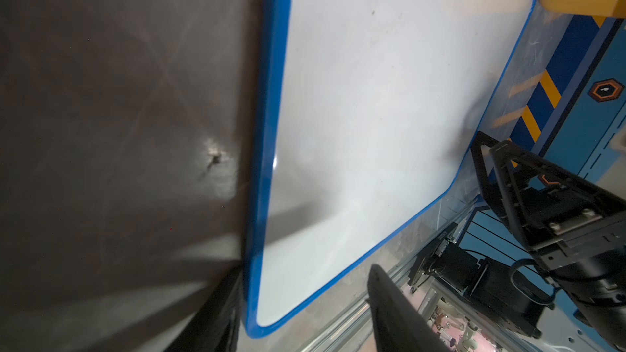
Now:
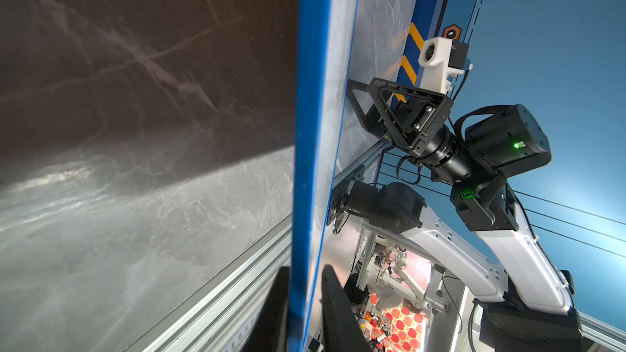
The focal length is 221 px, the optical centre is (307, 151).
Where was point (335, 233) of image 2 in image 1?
[411, 292]
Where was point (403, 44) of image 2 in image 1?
[529, 93]
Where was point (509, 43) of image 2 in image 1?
out of view
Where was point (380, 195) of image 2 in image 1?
[481, 270]
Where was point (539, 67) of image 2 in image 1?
out of view
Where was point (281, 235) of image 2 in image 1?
hidden
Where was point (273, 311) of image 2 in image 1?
on the gripper
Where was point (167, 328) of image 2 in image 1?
out of view
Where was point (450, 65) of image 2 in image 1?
out of view
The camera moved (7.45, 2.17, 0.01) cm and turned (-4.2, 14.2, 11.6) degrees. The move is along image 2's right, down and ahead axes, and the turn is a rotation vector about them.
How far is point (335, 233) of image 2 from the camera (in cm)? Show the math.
Match in image 1: (411, 292)
Lens distortion: small, but non-square pixels can throw off triangulation
Depth by eye ≈ 52.5 cm
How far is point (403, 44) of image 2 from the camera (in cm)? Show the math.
Match in image 1: (529, 93)
Lens distortion: small, but non-square pixels can throw off triangulation
Depth by eye ≈ 58.8 cm
